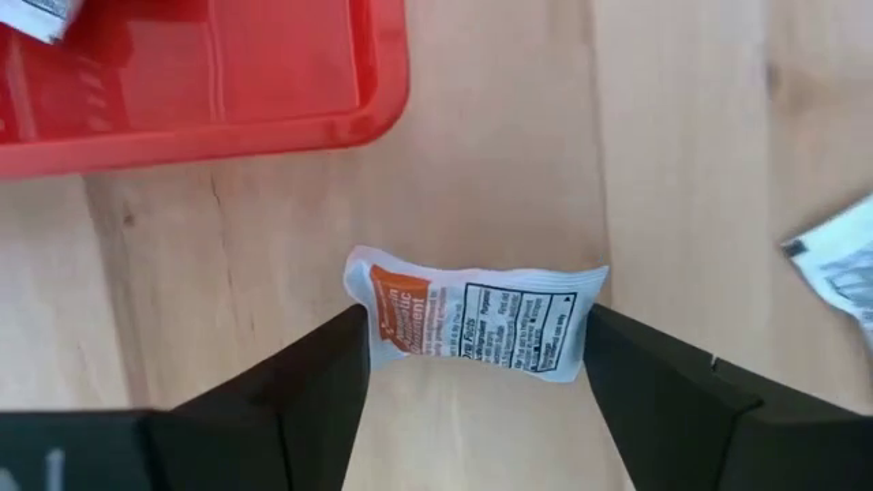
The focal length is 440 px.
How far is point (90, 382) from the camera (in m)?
0.122
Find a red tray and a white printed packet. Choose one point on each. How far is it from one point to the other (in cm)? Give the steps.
Red tray: at (178, 81), depth ~ 11.3 cm
White printed packet: at (498, 318), depth ~ 9.9 cm
Offset across the image ~ 10.0 cm
Depth offset = 11.3 - 9.9 = 1.4 cm
Distance = sqrt(offset across the image**2 + depth offset**2) = sqrt(10.0**2 + 1.4**2) = 10.1 cm
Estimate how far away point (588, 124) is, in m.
0.122
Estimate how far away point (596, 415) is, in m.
0.129
